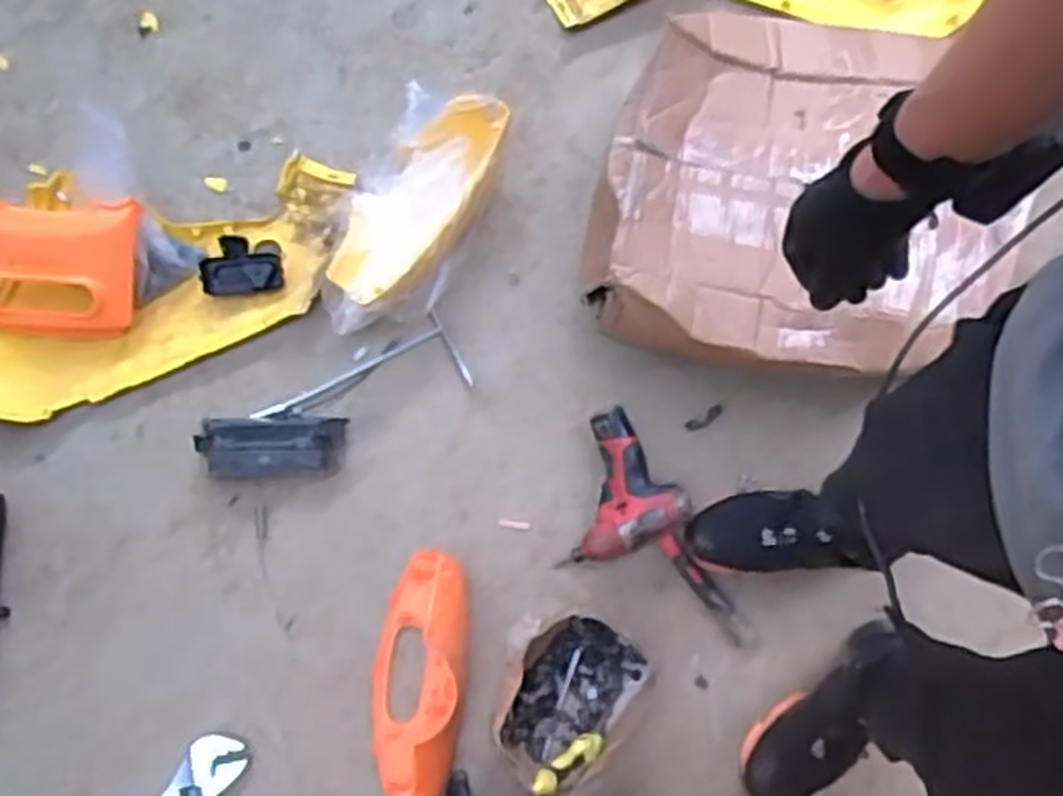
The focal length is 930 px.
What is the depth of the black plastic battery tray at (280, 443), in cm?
122.4
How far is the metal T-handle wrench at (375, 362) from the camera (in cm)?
125.7
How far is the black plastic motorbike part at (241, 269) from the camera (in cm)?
127.4
